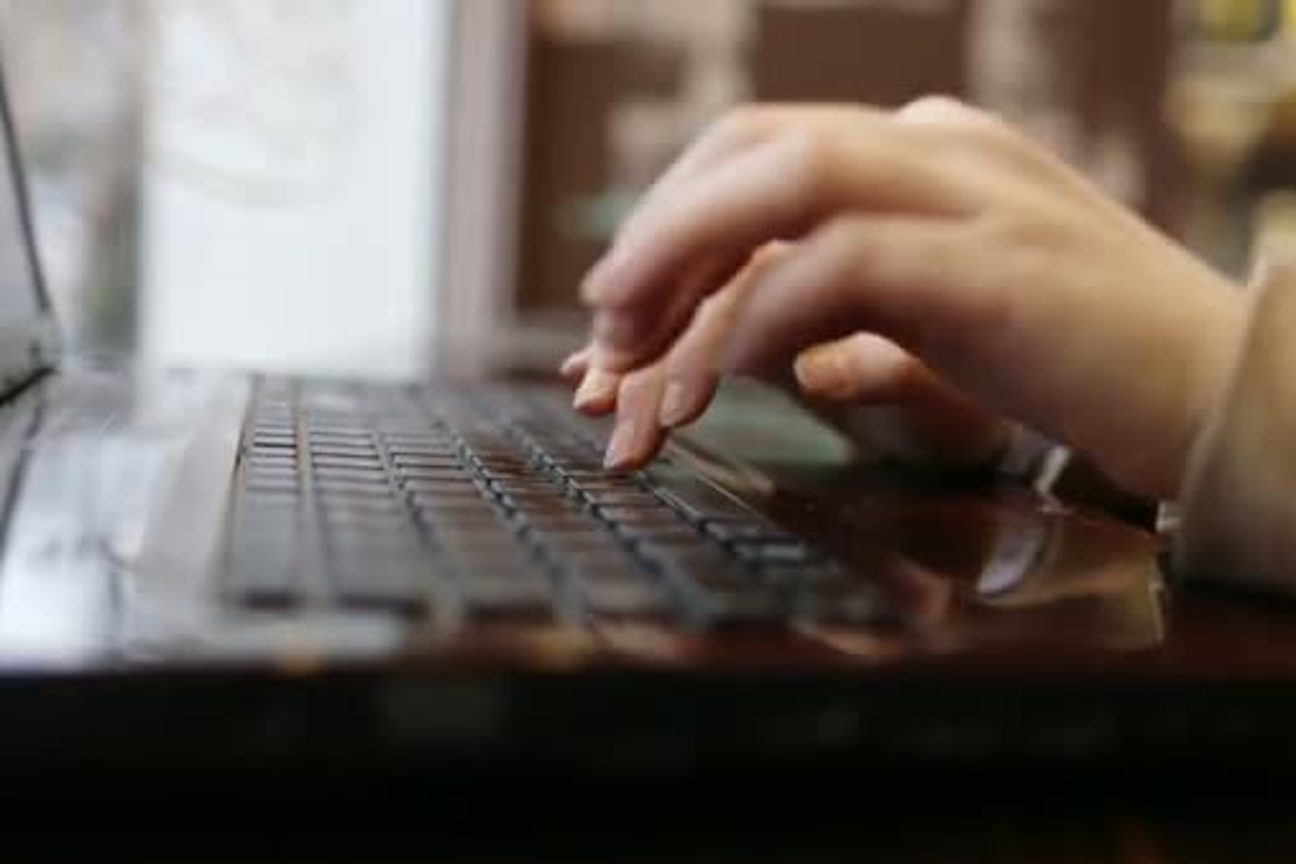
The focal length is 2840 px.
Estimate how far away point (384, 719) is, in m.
0.388
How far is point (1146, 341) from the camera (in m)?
0.541
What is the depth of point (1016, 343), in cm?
54.9
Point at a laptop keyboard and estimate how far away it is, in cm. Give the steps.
Pixel: (499, 517)
Endpoints: (244, 476), (888, 604)
Size in pixels = sqrt((888 - 244)^2 + (604 - 476)^2) = 657 px
Actual size ≈ 11.5 cm
Depth = focal length * actual size / size in pixels = 2840 * 11.5 / 657 = 49.7 cm
